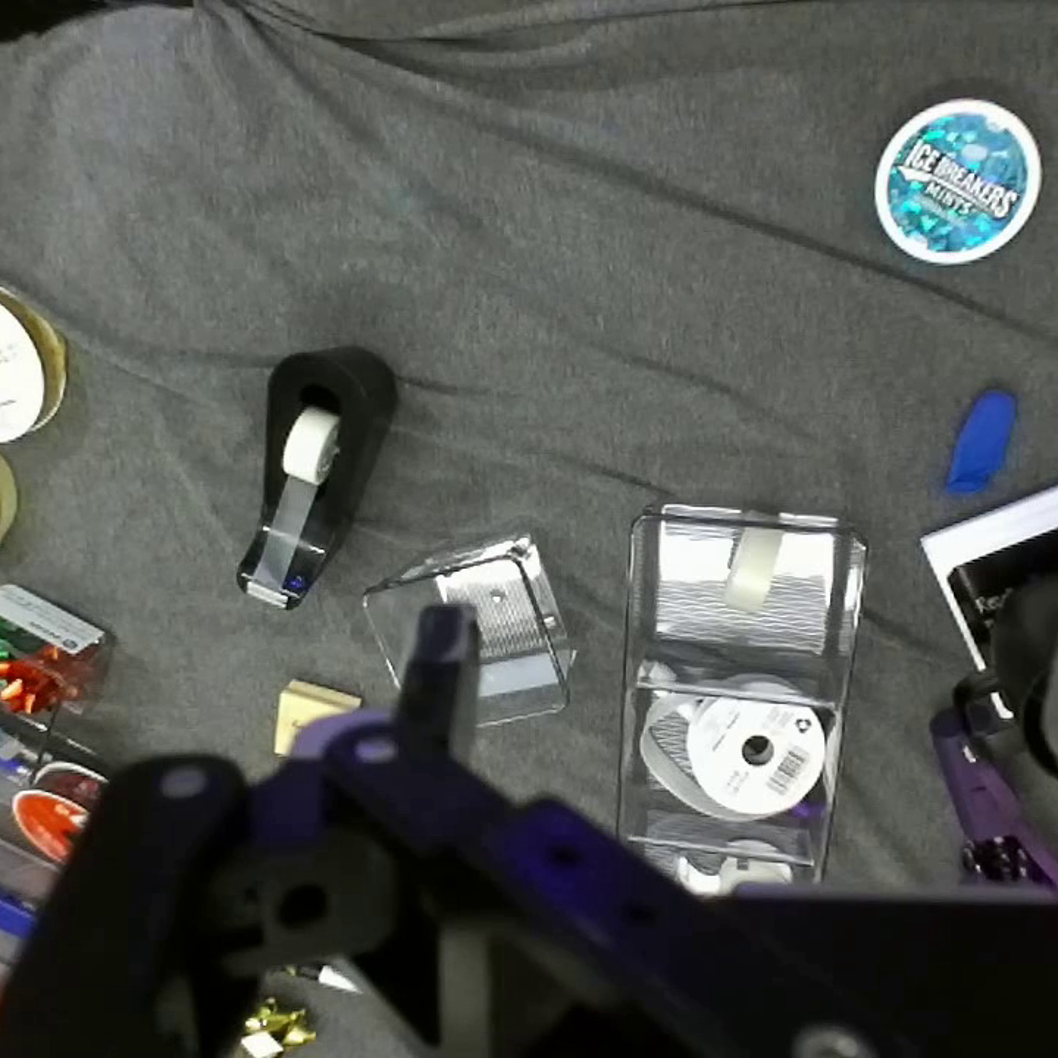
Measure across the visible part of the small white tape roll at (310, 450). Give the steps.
Real span ~ 4.3 cm
Edge pixels: (300, 480), (323, 410)
Apparent span = sqrt((323 - 300)**2 + (480 - 410)**2) = 74 px
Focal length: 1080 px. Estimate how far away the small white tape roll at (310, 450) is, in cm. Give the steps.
Distance = focal length * real span / apparent span = 1080 * 4.3 / 74 = 62.8 cm
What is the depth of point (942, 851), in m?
0.700
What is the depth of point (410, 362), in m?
0.654
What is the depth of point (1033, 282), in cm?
56.9
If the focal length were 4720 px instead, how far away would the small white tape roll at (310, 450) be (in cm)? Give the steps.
Distance = focal length * real span / apparent span = 4720 * 4.3 / 74 = 274.3 cm
